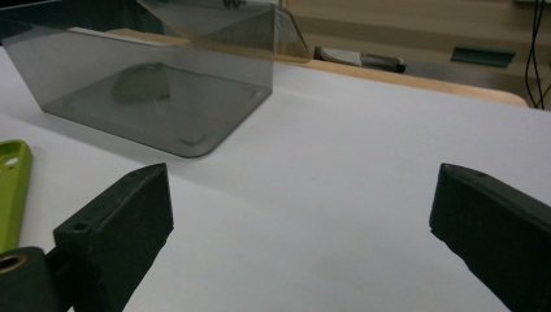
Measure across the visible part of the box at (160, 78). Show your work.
Physical span ≈ 25.0 cm
Endpoints: (24, 78), (270, 78)
Apparent span = 270 - 24 = 246 px
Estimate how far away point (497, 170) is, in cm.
24.1
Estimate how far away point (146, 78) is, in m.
0.209
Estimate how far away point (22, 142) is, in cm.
24.4
